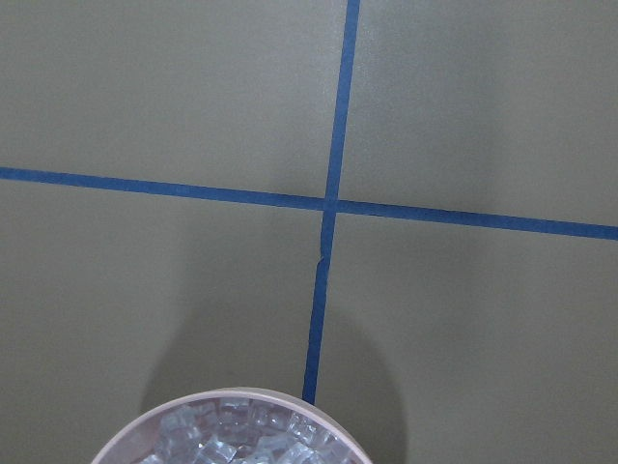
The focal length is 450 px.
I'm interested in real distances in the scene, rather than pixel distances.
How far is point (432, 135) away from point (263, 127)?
134 millimetres

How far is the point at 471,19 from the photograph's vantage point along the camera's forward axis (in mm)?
353

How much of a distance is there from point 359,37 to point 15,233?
32.8cm

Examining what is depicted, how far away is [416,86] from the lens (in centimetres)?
35.3

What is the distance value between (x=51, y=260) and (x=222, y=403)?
193mm

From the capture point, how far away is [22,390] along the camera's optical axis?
0.362 m

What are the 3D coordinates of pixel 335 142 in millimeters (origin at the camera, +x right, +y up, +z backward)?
(20, 70, -355)

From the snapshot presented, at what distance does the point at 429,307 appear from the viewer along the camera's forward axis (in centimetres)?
33.9

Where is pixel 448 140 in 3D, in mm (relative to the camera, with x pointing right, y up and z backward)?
(107, 70, -347)

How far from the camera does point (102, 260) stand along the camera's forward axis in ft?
1.197

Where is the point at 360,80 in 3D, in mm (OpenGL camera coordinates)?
(40, 120, -357)

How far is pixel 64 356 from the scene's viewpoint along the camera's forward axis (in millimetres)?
361

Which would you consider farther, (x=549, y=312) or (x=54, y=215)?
(x=54, y=215)

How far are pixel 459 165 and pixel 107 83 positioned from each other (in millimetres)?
297

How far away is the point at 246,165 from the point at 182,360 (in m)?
0.162

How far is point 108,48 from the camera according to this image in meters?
0.379

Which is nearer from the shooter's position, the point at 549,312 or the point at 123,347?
the point at 549,312

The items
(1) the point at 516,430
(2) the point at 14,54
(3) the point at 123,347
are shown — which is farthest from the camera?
(2) the point at 14,54

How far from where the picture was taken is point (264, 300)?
351 millimetres

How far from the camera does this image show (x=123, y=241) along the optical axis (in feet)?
1.196

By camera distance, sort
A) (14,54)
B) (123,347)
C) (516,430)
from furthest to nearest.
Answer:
1. (14,54)
2. (123,347)
3. (516,430)

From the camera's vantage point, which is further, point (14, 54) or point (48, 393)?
point (14, 54)

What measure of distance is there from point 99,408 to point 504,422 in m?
0.312
